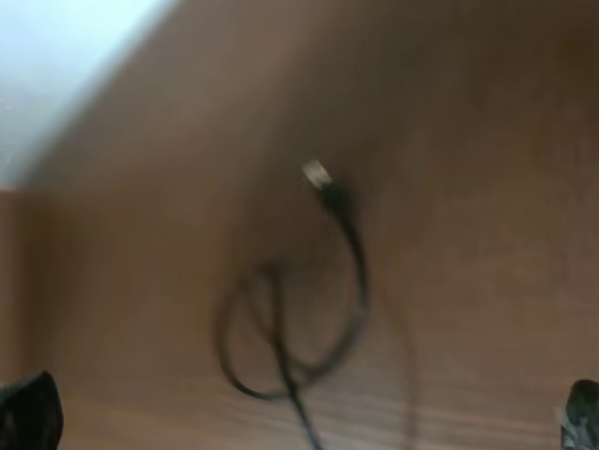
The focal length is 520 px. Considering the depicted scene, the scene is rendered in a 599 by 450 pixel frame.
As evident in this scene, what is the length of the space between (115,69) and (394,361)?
1.781 ft

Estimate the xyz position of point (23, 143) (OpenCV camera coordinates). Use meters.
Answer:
(-0.472, -0.139, 0.893)

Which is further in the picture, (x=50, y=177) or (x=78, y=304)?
(x=50, y=177)

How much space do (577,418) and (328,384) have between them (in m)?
0.283

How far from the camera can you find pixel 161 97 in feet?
1.863

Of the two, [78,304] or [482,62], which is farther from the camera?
[78,304]

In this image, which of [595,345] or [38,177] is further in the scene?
[38,177]

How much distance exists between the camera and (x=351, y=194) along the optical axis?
344 mm

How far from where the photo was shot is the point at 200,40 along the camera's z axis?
502mm

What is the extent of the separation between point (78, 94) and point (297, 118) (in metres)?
0.474

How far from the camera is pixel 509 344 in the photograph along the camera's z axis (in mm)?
257

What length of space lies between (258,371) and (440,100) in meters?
0.259

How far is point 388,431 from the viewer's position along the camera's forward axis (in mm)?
318

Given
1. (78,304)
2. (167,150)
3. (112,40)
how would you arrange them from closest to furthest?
(167,150) → (112,40) → (78,304)

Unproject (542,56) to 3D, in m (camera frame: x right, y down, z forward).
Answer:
(0.118, -0.082, 0.244)

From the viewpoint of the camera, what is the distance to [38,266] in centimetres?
96.4

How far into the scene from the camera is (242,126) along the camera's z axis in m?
0.445

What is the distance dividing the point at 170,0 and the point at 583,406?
0.553m

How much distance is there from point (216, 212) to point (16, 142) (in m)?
0.585

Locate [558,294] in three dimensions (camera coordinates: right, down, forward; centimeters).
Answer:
(12.2, 3.3, 23.8)

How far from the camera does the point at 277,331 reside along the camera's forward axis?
40.6 cm

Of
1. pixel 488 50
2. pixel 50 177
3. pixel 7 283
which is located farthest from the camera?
pixel 7 283

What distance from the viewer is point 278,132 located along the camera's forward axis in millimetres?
405
